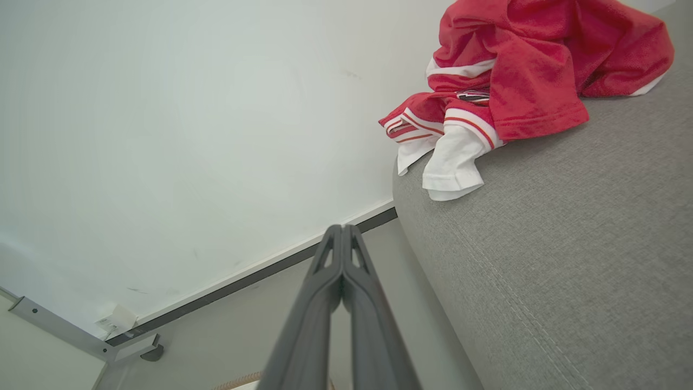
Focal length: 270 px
3D distance between the spot at pixel (185, 320) and the spot at pixel (108, 229) = 39 cm
closest between the spot at pixel (478, 294) and the spot at pixel (108, 229) = the spot at pixel (478, 294)
the spot at pixel (106, 249) camera depth = 75 cm
the spot at pixel (489, 300) depth (from camera) = 22 cm
greater camera distance (the spot at pixel (110, 257), the spot at pixel (185, 320)) = the spot at pixel (185, 320)
the spot at pixel (197, 306) distance from lens = 92 cm
